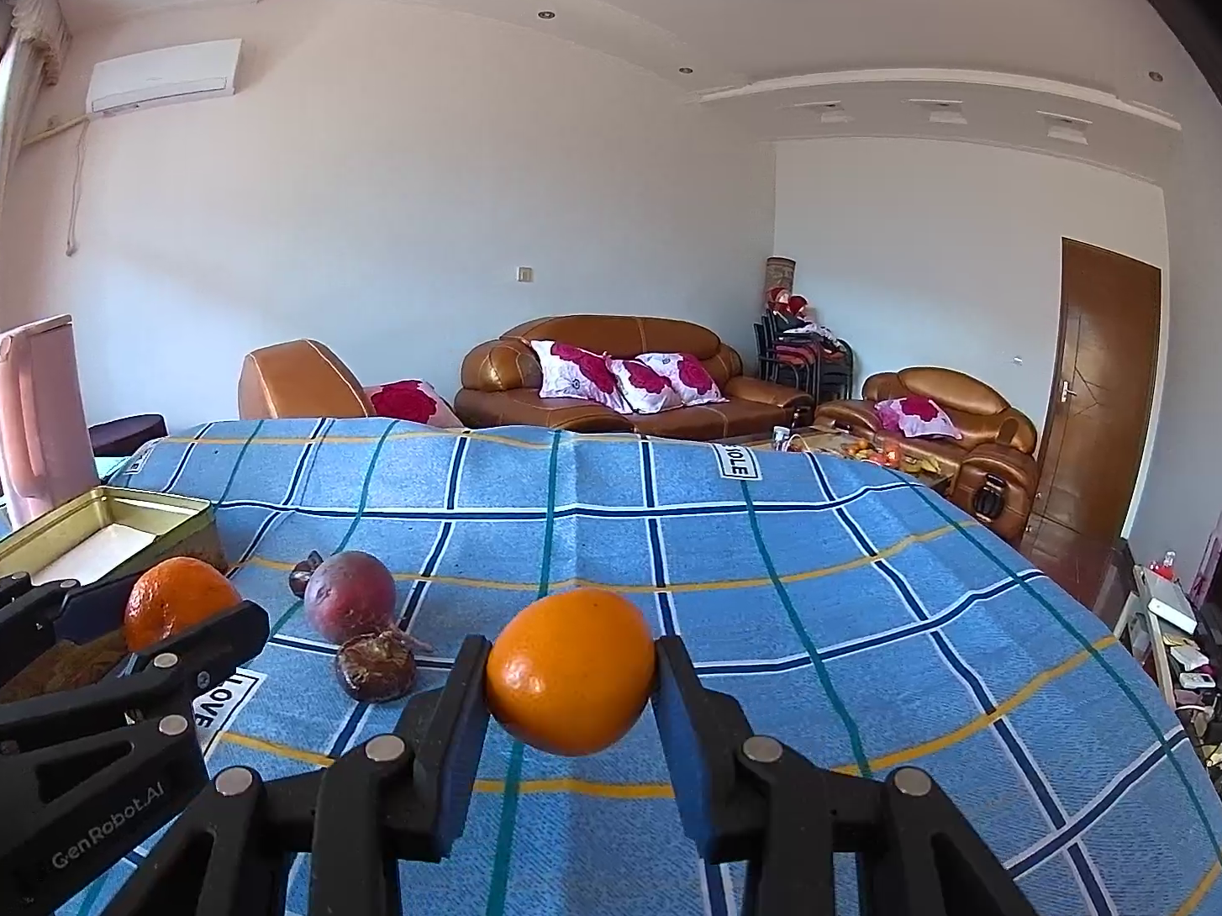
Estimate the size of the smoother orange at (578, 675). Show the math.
True size ≈ 3.4 cm
Edges: (517, 614), (631, 728)
Apparent size = √((631 - 517)² + (728 - 614)²) = 161 px
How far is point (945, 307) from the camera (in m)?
2.847
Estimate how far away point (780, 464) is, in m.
0.418
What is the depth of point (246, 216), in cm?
179.1
